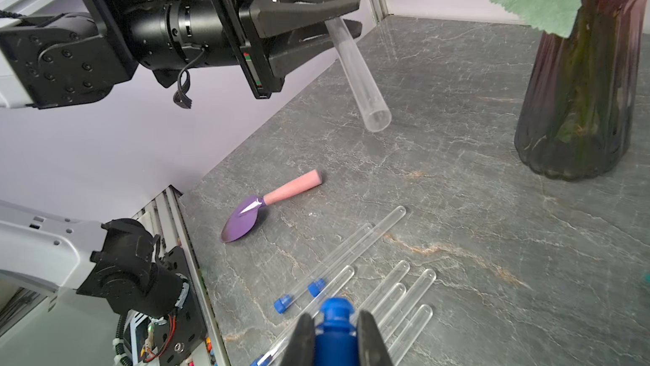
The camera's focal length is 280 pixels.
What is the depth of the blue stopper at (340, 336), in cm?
7.7
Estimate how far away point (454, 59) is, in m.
0.545
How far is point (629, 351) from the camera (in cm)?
22.7
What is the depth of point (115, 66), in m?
0.221
